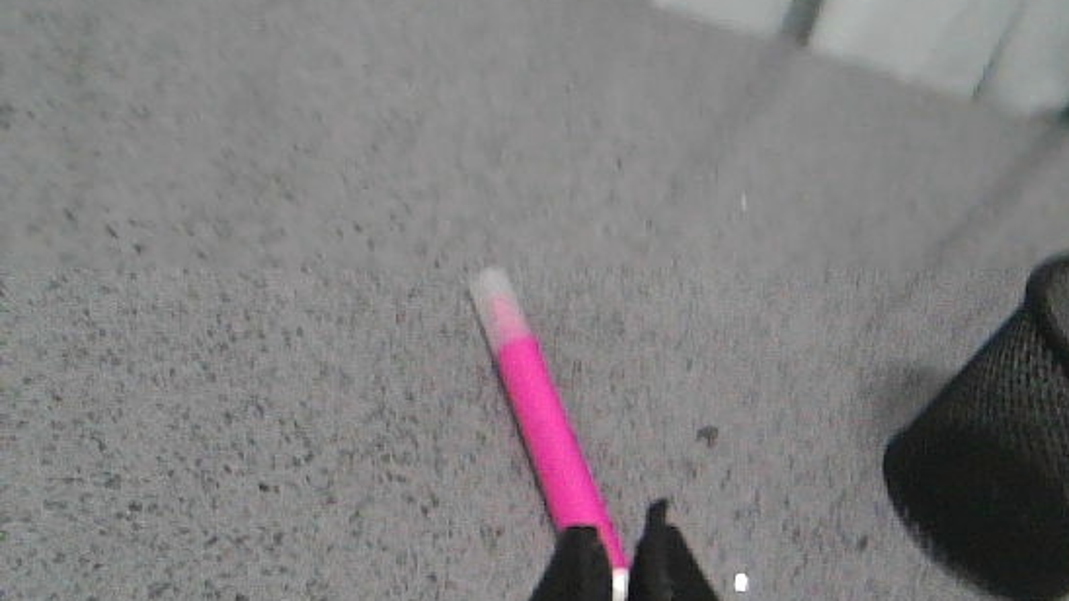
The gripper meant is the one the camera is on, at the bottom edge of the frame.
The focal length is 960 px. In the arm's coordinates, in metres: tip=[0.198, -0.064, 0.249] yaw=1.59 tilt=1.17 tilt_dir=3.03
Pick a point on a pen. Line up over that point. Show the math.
Pen: at (545, 438)
Spot straight below the gripper: below the image
Gap right in the image ≈ 0.021 m
Gap up in the image ≈ 0.129 m
Image right, in the arm's axes = (cos(yaw), sin(yaw)) = (cos(1.59), sin(1.59)) = (-0.019, 1.000)
Image up, in the arm's axes = (-sin(yaw), cos(yaw)) = (-1.000, -0.019)
Move = gap right × image right + gap up × image up = 0.021 × (-0.019, 1.000) + 0.129 × (-1.000, -0.019) = (-0.129, 0.019) m
Goal = tip + move = (0.198, -0.064) + (-0.129, 0.019) = (0.069, -0.045) m
Distance to move = √((-0.129)² + 0.019²) = 0.130 m
Lined up to begin with (within 0.02 m)? 0.130 ≥ 0.02, so no
